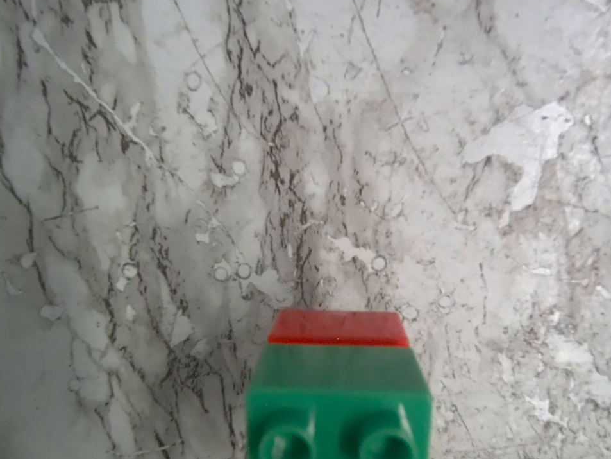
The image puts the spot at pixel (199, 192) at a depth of 14.2 centimeters.
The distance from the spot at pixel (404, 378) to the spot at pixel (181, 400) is 10.8 centimeters.
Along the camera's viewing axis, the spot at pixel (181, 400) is 15.1 centimeters out.
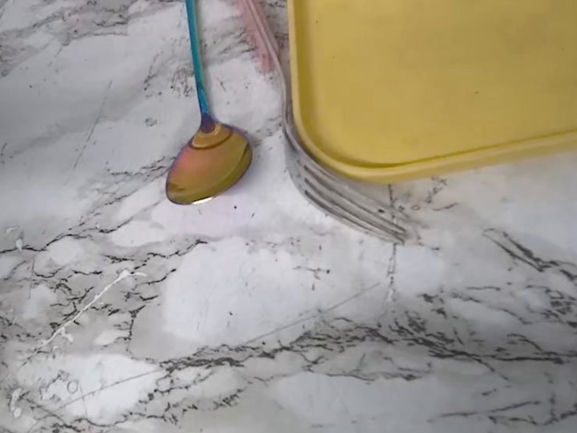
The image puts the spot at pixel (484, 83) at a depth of 22.6 centimeters.
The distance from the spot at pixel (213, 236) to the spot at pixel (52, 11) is 21.3 centimeters.
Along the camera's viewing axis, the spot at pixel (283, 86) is 23.6 centimeters out.
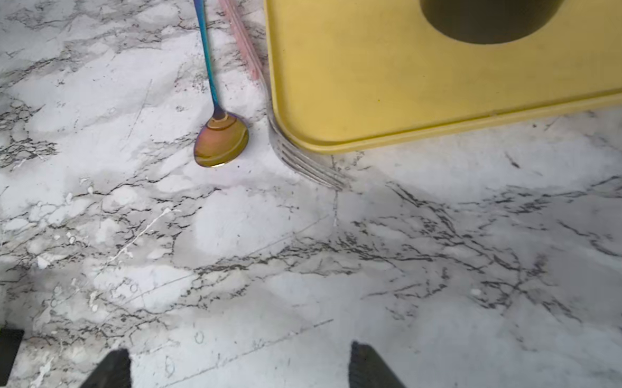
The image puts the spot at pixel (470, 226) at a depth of 21.4 centimeters.
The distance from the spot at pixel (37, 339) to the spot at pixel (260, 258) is 15.7 centimeters.
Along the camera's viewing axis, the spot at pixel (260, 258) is 21.6 centimeters out.
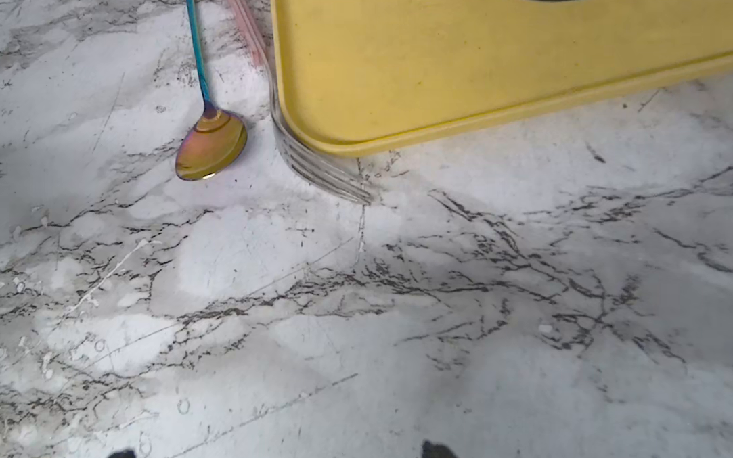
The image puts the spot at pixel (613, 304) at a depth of 18.9 centimeters.
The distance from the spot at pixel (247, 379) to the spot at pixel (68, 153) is 17.6 centimeters.
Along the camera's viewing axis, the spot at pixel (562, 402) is 17.8 centimeters out.
